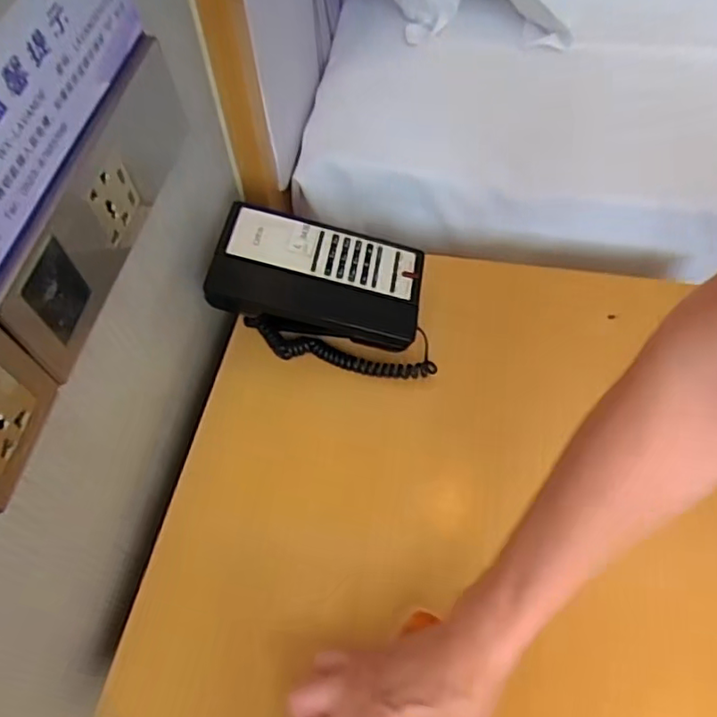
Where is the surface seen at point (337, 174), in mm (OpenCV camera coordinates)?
(-26, -226, 733)

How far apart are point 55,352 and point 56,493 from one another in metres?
0.103

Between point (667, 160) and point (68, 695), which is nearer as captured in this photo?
point (68, 695)

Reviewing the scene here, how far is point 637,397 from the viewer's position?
31.7cm

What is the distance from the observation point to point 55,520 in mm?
417

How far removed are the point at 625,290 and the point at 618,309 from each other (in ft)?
0.079

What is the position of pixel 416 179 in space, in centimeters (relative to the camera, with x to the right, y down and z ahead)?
(6.9, -21.3, 71.3)

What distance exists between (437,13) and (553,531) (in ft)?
2.286

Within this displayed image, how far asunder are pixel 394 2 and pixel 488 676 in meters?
0.829

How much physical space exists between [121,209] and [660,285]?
1.729 feet

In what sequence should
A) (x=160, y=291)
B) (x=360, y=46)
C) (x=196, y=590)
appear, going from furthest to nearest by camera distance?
(x=360, y=46)
(x=160, y=291)
(x=196, y=590)

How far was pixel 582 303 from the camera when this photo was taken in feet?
2.079

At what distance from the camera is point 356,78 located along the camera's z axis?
794 millimetres

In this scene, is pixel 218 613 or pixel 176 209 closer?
pixel 218 613

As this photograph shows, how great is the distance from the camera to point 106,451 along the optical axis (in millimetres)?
470

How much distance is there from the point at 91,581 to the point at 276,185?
48.4 cm

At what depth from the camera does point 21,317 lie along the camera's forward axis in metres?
0.344

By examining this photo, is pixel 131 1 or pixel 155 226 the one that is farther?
pixel 155 226

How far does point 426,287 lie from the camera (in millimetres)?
683

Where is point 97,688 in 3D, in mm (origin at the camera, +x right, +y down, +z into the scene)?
(-213, 269, 489)

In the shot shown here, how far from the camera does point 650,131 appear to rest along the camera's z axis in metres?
0.720

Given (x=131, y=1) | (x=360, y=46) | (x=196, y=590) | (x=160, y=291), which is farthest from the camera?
(x=360, y=46)

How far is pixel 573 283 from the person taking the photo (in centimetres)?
63.5
